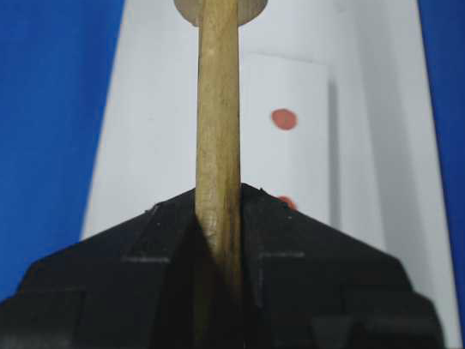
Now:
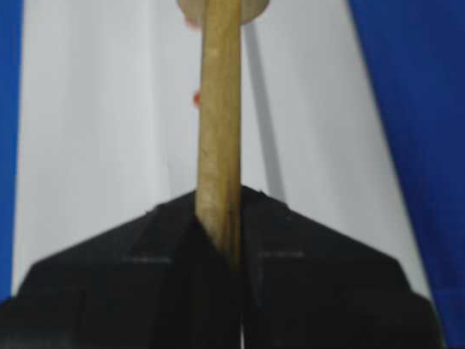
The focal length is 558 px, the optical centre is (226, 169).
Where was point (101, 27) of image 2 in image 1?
[179, 108]
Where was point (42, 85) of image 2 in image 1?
[113, 163]
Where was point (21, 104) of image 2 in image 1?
[90, 180]
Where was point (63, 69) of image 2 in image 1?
[136, 149]
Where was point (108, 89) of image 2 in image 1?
[177, 178]
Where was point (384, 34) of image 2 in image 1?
[461, 160]
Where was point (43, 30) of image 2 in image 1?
[121, 102]
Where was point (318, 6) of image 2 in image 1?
[399, 119]
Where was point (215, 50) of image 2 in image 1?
moved
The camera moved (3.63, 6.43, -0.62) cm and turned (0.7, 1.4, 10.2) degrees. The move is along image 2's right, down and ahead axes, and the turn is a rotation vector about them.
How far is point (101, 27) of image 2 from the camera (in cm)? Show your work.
Same point in image 1: (179, 108)
Lens distortion: small
Corrected for the turn = (179, 108) rotated by (-0.7, -1.4, -10.2) degrees = (156, 125)
Shift in y = 125 - 27 = 98 px
Pixels from centre = 125 - 169 = -44 px
Depth = (focal length * move down - pixels from centre * move ahead) / shift = (558 * 6.43 - (-44) * (-0.62)) / 98 = (3587.94 - 27.28) / 98 = 3560.66 / 98 = 36.3 cm
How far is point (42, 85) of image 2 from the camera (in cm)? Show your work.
Same point in image 1: (113, 163)
Lens distortion: small
Corrected for the turn = (113, 163) rotated by (-0.7, -1.4, -10.2) degrees = (100, 191)
Shift in y = 191 - 85 = 106 px
Pixels from centre = 191 - 169 = 22 px
Depth = (focal length * move down - pixels from centre * move ahead) / shift = (558 * 6.43 - 22 * (-0.62)) / 106 = (3587.94 - (-13.64)) / 106 = 3601.58 / 106 = 34.0 cm
